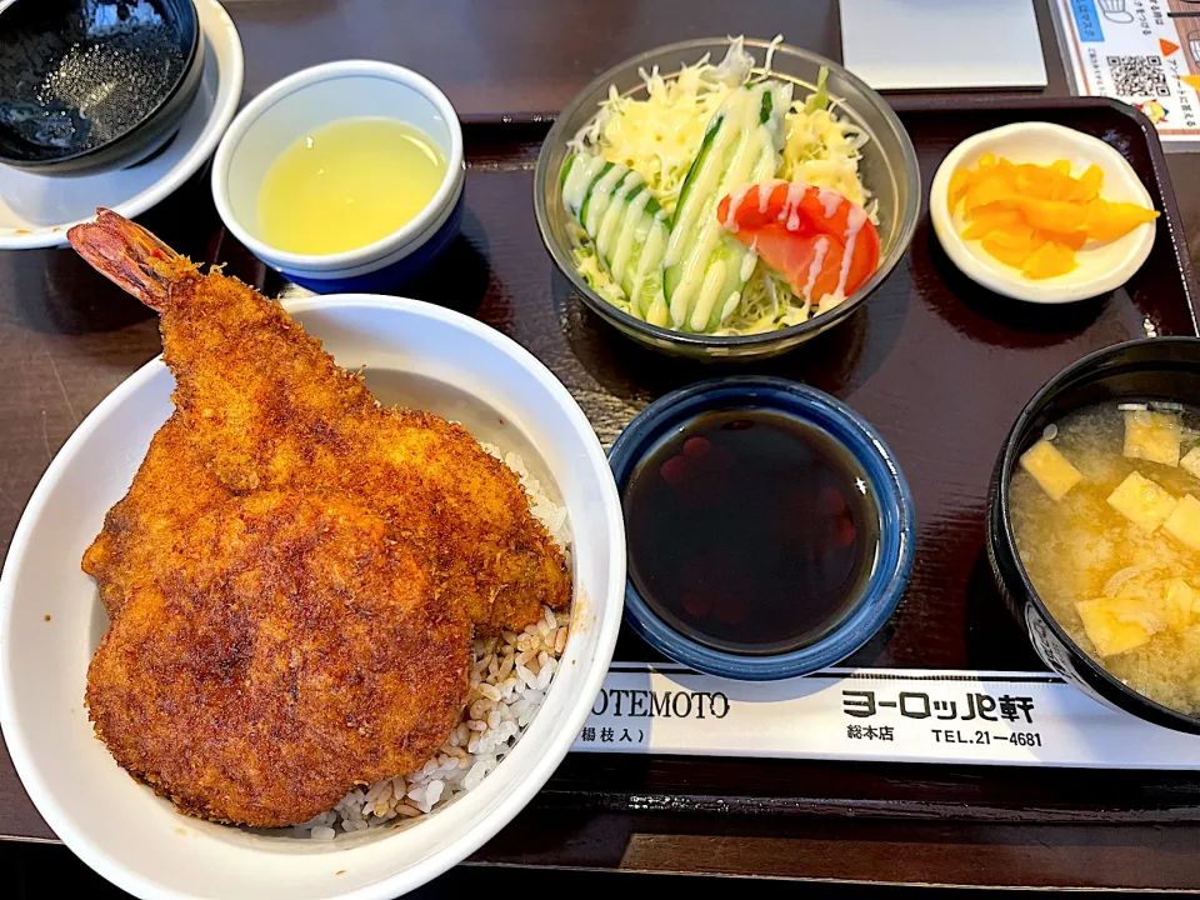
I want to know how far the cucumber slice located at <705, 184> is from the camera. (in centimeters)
about 34.2 cm
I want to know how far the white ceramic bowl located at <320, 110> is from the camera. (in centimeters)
about 37.1 cm
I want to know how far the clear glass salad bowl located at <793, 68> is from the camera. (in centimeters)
about 37.1 cm
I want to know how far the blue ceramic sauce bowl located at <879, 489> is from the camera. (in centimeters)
about 31.7 cm
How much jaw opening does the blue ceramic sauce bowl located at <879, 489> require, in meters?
about 0.089 m
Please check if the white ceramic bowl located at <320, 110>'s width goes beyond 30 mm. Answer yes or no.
yes
